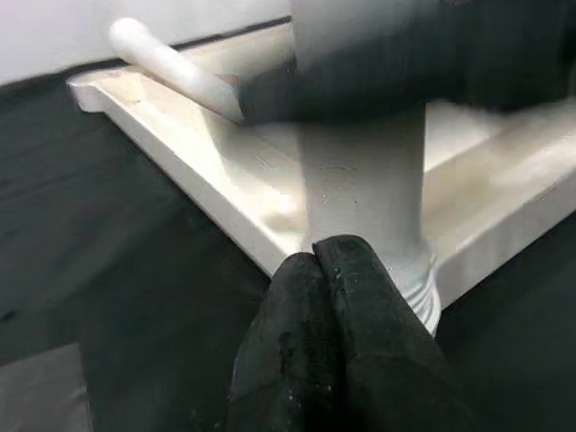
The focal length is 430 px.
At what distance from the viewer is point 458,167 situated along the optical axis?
0.231 meters

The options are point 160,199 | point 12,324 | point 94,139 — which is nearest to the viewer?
point 12,324

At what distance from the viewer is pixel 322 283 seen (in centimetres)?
7.4

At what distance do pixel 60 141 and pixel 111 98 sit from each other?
0.258 ft

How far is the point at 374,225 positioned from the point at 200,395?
0.367 ft

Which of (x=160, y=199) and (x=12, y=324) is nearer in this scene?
(x=12, y=324)

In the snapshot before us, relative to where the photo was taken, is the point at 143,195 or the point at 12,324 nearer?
the point at 12,324

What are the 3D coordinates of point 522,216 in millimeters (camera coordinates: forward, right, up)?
(190, 106, 0)

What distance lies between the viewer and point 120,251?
0.866 ft

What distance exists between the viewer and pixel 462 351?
0.184 metres

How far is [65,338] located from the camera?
21.4cm

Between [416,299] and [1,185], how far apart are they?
35.4 cm

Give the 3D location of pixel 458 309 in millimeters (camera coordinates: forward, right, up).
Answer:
(198, 80, -44)

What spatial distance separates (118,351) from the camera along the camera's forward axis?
204 millimetres

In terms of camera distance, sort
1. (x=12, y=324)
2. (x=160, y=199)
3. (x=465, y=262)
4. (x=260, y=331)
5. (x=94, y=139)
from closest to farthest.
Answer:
(x=260, y=331) → (x=465, y=262) → (x=12, y=324) → (x=160, y=199) → (x=94, y=139)

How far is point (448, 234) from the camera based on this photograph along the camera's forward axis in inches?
6.77

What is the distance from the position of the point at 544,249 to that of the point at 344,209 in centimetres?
15.4

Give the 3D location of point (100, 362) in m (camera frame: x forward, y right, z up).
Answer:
(0.200, -0.090, -0.070)

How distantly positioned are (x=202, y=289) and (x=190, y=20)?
64.2cm

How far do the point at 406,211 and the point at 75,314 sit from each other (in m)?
0.186

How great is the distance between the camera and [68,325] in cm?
22.0

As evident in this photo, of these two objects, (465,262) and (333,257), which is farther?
(465,262)

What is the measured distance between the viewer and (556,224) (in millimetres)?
228
